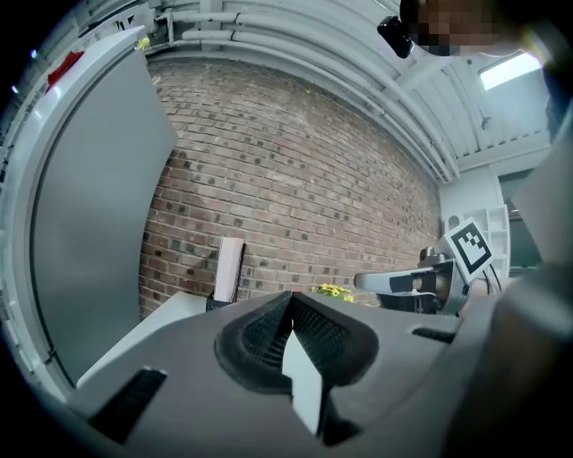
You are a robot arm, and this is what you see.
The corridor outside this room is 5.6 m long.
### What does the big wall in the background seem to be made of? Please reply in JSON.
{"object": "background wall", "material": "brick"}

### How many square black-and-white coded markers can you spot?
There is one black-and-white coded marker, on the right.

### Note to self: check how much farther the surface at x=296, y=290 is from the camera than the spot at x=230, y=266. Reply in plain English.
Estimated 322 millimeters.

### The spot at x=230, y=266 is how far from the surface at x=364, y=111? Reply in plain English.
roughly 1813 millimeters

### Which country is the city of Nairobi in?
Kenya

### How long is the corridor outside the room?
5.6 m

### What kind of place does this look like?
It looks like an indoor workspace or lab with exposed pipes along the ceiling.

